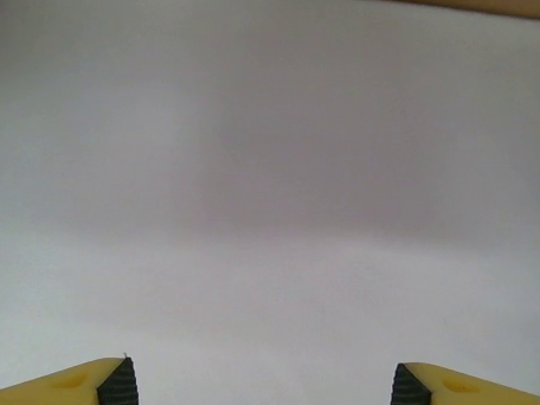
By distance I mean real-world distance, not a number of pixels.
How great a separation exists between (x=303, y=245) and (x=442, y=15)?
89 millimetres

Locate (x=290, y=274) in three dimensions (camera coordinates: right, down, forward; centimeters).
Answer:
(0.7, 2.3, 14.8)

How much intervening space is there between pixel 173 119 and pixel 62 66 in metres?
0.042

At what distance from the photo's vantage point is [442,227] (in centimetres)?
15.0

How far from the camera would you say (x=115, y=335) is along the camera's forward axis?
145mm

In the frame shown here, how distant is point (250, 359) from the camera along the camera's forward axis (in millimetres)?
145

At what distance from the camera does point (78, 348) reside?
14.5 cm

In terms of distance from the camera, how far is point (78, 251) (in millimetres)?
148

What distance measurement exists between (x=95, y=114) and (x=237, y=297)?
0.076 m

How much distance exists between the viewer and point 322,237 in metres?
0.149

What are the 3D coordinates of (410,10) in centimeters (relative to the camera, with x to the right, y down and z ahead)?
(4.7, -6.4, 15.6)

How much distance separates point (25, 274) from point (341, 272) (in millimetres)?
101

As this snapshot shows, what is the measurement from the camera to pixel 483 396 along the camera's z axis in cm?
7.5

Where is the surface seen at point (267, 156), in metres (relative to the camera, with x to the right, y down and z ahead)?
(-0.001, -0.015, 0.152)

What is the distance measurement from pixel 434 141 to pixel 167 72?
0.295 ft

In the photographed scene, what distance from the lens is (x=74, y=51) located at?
0.154m

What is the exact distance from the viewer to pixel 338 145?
0.152 meters

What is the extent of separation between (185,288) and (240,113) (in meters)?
0.059
